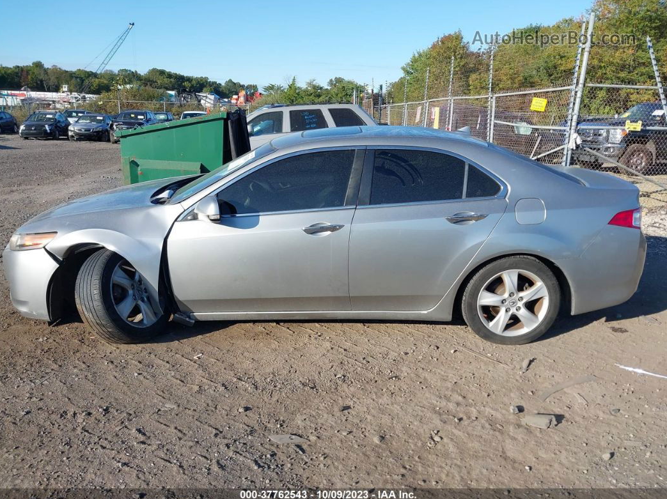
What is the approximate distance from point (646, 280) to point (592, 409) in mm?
2831

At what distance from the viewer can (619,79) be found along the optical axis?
17325 mm

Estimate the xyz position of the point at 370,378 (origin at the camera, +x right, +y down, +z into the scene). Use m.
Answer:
(0.25, 0.87, 3.94)

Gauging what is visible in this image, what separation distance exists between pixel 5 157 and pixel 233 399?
20035 millimetres

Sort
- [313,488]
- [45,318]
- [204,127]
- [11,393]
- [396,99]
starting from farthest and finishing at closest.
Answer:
[396,99], [204,127], [45,318], [11,393], [313,488]

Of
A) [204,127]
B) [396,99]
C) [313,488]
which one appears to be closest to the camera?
[313,488]

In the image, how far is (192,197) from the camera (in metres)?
4.40

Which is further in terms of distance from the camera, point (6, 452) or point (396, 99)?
point (396, 99)

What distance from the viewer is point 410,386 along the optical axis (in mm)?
3843

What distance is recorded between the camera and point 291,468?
3014mm

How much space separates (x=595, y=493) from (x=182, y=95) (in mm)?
61284

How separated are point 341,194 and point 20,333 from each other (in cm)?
283

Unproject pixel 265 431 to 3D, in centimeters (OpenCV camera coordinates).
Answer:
(-39, 104, 335)

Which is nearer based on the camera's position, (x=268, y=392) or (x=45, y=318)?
(x=268, y=392)

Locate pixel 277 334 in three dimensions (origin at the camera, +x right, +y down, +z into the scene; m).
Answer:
(-0.45, 0.68, 4.65)

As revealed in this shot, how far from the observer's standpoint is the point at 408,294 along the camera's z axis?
14.2 feet

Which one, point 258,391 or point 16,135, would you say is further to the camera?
point 16,135

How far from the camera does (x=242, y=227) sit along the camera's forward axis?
13.9 ft

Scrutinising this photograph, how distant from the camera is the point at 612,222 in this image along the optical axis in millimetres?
4279

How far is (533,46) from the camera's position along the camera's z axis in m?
23.5

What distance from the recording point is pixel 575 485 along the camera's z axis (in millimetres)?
2889

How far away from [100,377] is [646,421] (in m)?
3.47

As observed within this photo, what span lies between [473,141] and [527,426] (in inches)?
86.4
